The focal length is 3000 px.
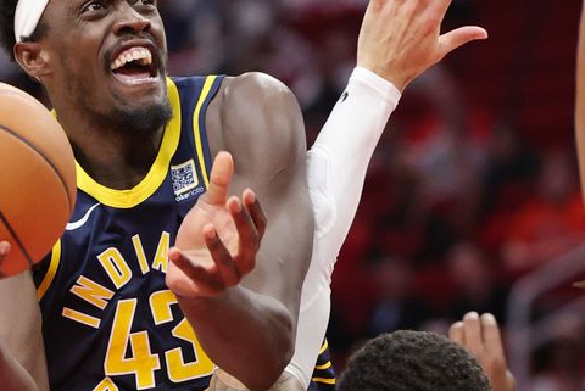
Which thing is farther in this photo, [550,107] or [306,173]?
[550,107]

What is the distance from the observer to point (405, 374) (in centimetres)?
650

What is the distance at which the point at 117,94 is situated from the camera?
8.06 m

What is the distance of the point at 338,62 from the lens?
24.5 m

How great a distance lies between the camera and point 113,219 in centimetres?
802

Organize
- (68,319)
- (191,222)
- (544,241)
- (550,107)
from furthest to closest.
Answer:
(550,107)
(544,241)
(68,319)
(191,222)

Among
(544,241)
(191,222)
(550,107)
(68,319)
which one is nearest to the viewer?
(191,222)

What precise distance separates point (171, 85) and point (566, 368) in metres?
10.8

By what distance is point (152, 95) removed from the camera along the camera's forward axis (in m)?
8.07

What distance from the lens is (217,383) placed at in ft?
23.7

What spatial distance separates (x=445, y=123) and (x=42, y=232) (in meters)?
16.9

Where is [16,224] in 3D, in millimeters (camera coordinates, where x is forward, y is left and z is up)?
(6555, 604, -64)

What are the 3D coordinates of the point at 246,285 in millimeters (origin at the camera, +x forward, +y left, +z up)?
(7191, 109, -216)

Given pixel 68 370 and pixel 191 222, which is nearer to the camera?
pixel 191 222

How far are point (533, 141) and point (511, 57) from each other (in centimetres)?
221

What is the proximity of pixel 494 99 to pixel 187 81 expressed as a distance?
58.3 feet

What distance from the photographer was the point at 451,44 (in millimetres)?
8246

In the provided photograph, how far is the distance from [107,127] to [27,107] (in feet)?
4.25

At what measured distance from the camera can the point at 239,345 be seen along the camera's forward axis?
21.9 ft

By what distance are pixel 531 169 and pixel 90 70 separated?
1439 cm

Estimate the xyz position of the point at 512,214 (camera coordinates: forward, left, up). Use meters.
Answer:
(21.88, -1.60, -0.14)

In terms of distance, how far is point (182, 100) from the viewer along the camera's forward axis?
27.5 feet

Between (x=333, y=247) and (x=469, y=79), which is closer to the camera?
(x=333, y=247)
